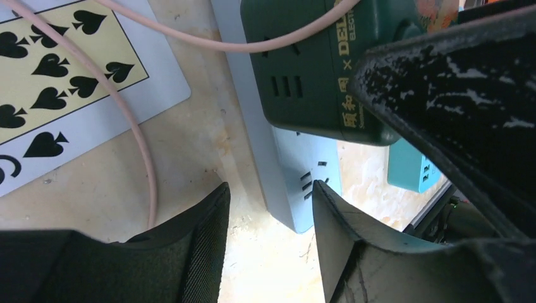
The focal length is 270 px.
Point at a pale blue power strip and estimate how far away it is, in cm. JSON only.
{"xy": [414, 173], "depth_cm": 24.8}
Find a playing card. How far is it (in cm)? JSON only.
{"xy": [60, 113], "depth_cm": 10.0}
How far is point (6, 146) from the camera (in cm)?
9.3
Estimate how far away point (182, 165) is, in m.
0.13
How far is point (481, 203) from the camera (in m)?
0.06
